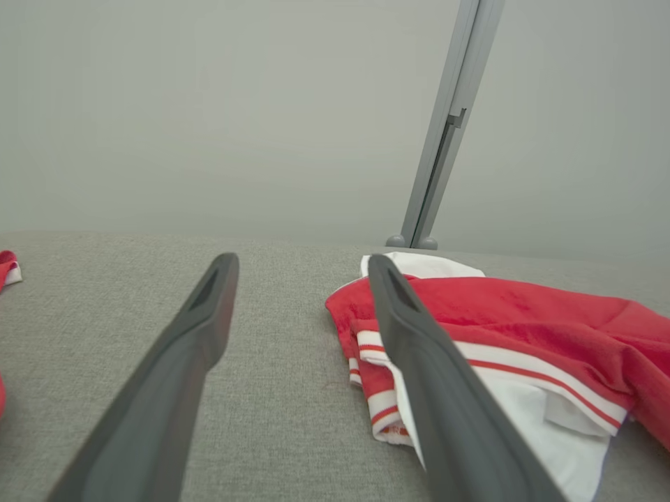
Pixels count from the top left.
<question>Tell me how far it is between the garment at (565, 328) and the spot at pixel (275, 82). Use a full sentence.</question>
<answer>The estimated distance from the spot at pixel (275, 82) to the garment at (565, 328) is 536 mm.</answer>
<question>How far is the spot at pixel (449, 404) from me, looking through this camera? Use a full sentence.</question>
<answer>The image puts the spot at pixel (449, 404) at a depth of 64 mm.</answer>
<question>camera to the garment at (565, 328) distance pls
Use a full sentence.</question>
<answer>The camera sees the garment at (565, 328) at a depth of 219 mm.</answer>
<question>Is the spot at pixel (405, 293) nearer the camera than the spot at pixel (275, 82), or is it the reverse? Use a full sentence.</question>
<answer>Looking at the spot at pixel (405, 293) and the spot at pixel (275, 82), the camera sits closer to the spot at pixel (405, 293).</answer>
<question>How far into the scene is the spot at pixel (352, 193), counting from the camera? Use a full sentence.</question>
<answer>The spot at pixel (352, 193) has a depth from the camera of 674 mm.</answer>
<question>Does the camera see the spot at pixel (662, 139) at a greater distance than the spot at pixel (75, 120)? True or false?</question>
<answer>true</answer>
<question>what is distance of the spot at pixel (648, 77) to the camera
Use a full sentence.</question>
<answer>The depth of the spot at pixel (648, 77) is 600 mm.</answer>
